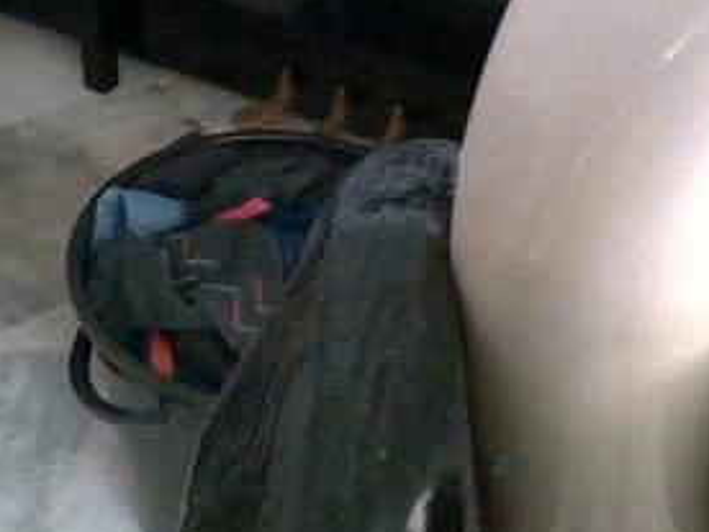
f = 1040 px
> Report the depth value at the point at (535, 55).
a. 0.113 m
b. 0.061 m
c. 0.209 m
b.
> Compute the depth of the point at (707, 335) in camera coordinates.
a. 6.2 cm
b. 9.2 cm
a.
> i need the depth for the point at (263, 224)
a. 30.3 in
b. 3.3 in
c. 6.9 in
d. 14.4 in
a.
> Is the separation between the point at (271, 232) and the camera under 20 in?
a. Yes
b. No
b.
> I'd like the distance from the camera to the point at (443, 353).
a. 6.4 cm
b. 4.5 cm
a.
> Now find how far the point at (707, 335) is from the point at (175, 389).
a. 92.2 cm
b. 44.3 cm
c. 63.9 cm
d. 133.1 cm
c.
